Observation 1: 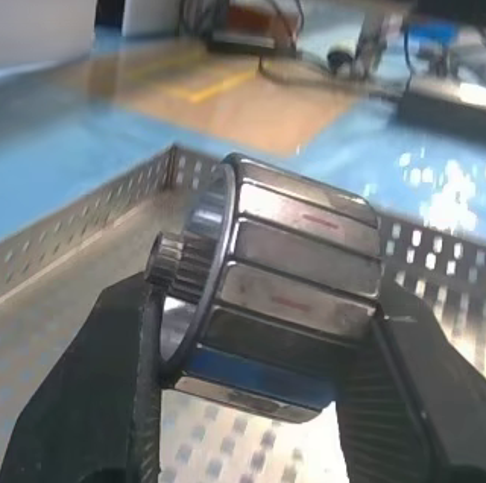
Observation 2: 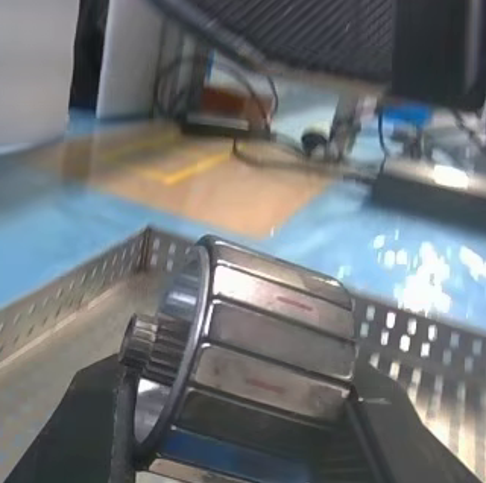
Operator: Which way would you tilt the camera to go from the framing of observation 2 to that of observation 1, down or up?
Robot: Down
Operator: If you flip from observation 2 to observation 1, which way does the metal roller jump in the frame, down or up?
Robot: Up
